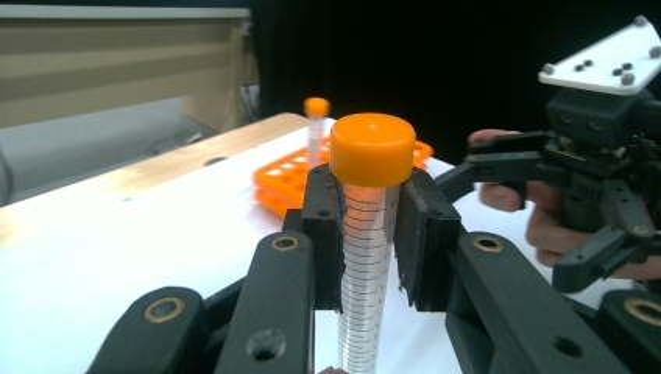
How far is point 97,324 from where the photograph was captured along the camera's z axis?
0.838 feet

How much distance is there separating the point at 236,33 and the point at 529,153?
1740 millimetres

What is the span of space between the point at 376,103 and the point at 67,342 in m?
1.181

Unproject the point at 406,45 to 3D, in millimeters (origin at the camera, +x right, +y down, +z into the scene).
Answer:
(252, -468, 1119)

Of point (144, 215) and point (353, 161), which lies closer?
point (353, 161)

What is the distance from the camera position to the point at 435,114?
44.26 inches

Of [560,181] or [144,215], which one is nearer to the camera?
[560,181]

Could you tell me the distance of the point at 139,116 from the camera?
2.117 metres

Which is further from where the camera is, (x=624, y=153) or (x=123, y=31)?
(x=123, y=31)

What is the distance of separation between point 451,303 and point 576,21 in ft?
3.244

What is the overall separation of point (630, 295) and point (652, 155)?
196 mm

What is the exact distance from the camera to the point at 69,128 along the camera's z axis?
185.4 centimetres

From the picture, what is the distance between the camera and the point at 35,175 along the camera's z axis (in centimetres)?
147.9

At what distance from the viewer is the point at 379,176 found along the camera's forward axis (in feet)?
0.292

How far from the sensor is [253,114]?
190.8cm

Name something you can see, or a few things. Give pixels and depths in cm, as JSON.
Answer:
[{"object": "orange-capped tube", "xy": [368, 234], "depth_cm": 9.8}]

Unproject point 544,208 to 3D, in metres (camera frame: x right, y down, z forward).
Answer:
(0.165, 0.016, 0.259)

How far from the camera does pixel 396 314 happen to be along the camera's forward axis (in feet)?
0.974
